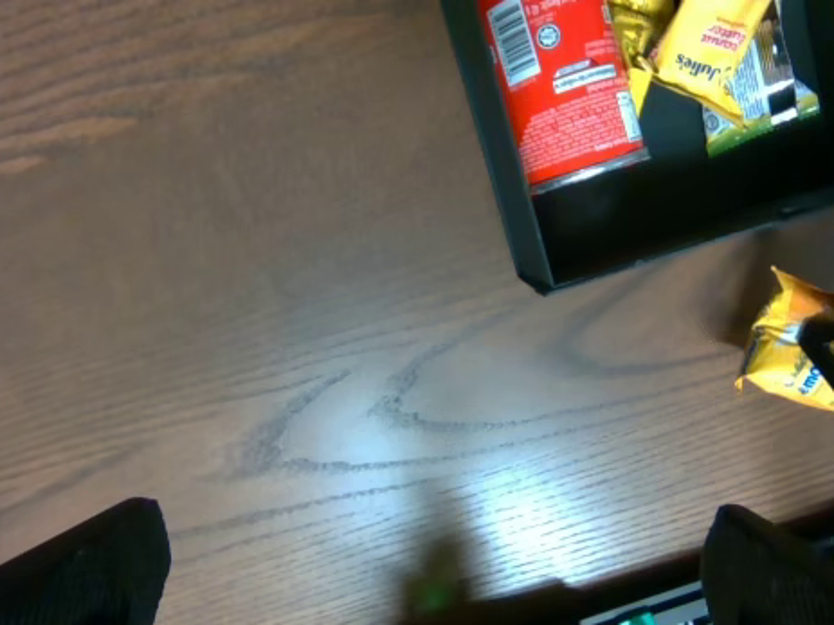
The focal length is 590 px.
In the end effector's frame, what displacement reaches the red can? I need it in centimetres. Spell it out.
Six centimetres to the right / six centimetres up / twenty-two centimetres forward

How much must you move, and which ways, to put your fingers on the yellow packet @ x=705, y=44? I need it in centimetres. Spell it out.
Thirteen centimetres to the right / seven centimetres up / twenty-five centimetres forward

